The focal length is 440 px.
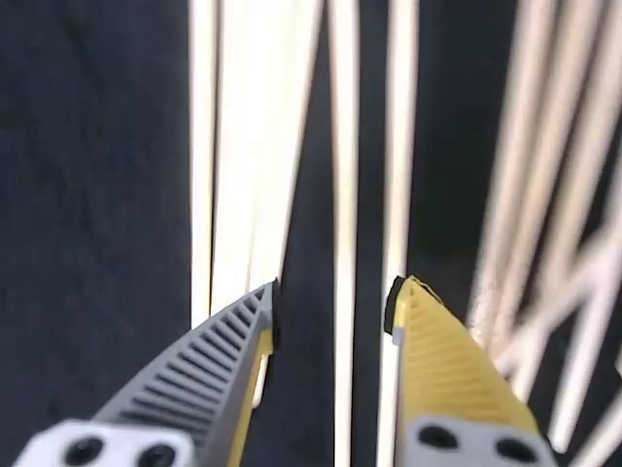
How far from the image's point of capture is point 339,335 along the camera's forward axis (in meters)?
0.144

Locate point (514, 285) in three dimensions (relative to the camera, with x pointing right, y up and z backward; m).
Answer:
(0.064, -0.017, -0.133)

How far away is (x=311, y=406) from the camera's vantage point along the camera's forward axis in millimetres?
153

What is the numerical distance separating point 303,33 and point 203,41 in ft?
0.090

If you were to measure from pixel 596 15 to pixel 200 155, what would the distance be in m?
0.110

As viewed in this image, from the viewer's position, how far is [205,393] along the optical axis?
0.088 m

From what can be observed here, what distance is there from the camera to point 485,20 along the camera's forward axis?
0.115m

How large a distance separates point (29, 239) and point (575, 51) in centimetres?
16.5

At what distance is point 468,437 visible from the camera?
0.074 m

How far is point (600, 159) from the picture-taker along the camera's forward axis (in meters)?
0.121

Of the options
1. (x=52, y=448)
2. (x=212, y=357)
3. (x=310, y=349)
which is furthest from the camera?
(x=310, y=349)

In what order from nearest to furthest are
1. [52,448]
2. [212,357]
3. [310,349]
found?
[52,448], [212,357], [310,349]

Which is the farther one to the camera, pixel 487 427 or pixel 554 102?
pixel 554 102

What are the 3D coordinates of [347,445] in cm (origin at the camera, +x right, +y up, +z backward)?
(1.7, -7.8, -15.9)

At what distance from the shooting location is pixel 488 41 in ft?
0.383

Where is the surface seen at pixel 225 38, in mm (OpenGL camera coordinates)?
(-20, 51, -120)

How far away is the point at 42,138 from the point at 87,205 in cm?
2.3

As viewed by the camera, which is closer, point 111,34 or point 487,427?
point 487,427

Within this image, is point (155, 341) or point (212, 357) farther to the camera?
point (155, 341)

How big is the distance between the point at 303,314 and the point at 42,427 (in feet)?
0.360

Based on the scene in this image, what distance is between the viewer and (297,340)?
0.475 ft

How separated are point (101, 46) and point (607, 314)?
0.550 feet

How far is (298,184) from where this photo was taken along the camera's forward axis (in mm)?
129
